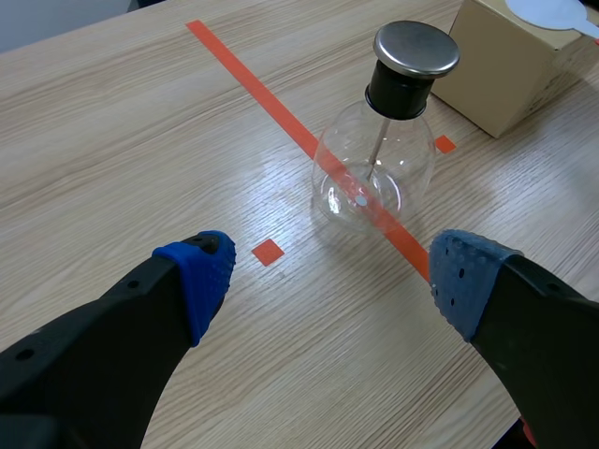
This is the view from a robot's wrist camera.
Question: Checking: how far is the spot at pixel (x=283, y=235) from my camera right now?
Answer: It's 31 cm away.

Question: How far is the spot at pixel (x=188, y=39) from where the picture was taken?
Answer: The depth is 44 cm.

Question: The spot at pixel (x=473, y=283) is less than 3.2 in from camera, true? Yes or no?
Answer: no

